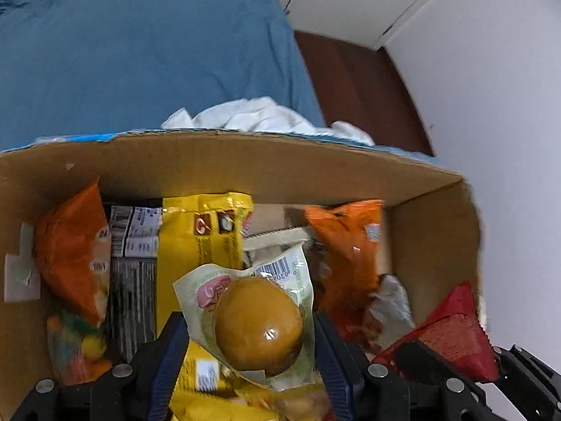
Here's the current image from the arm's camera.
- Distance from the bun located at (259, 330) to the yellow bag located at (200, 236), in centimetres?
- Close to 10 cm.
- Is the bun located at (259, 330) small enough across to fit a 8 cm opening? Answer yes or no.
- Yes.
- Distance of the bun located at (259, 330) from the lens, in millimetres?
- Approximately 102 mm.
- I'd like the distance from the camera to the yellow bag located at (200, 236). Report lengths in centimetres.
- Depth: 19 cm.
